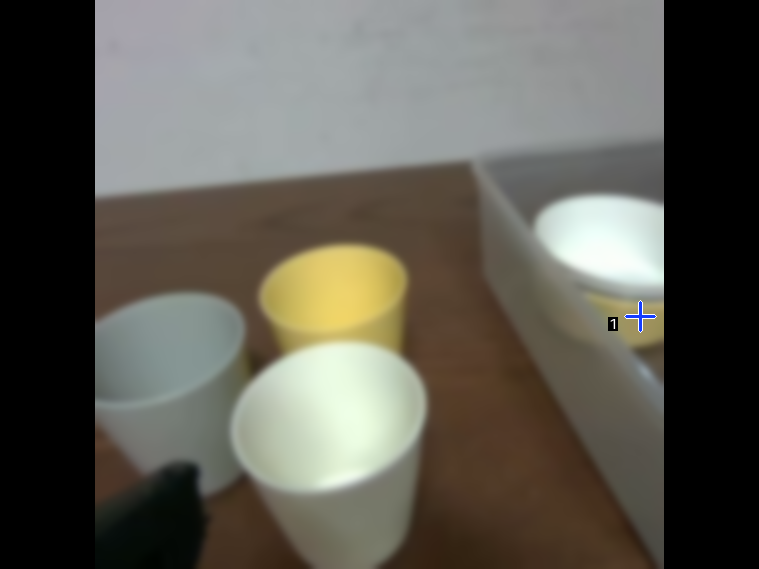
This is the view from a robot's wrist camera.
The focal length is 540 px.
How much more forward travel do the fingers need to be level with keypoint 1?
215 millimeters.
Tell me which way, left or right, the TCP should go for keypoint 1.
Right.
